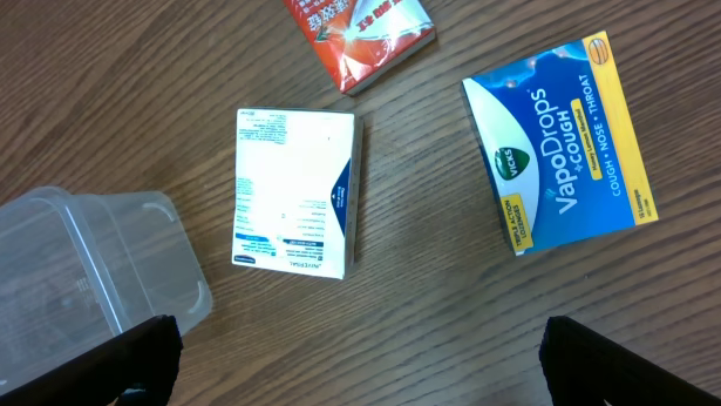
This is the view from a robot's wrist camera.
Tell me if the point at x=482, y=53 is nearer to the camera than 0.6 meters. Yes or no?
yes

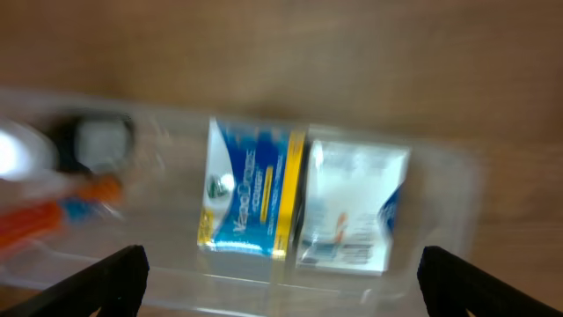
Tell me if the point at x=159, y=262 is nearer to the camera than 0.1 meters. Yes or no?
no

